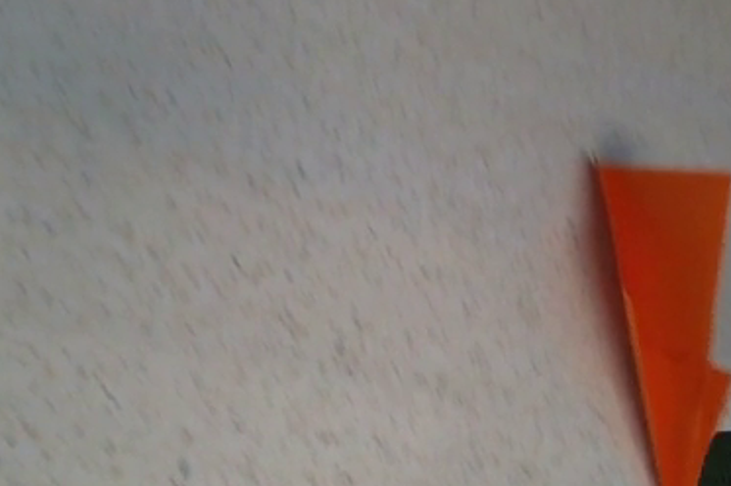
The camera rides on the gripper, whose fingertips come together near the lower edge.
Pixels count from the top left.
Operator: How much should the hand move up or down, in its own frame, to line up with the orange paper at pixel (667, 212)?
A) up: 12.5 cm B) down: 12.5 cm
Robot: B
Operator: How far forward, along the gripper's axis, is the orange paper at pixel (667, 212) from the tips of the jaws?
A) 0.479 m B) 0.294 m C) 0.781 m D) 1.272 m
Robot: B
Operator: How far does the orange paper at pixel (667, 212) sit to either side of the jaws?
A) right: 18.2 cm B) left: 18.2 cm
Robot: A
